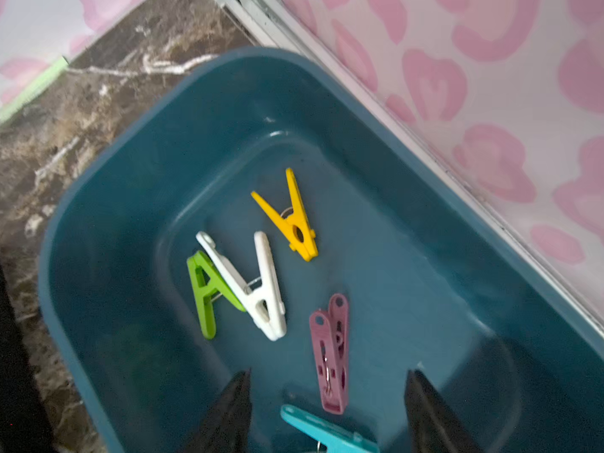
Before grasping, the arm should get the bin at <107, 173> into the image centre. Should the camera yaw left or right?
left
Which side of the image has the bin at <107, 173> in it, right or left?
left
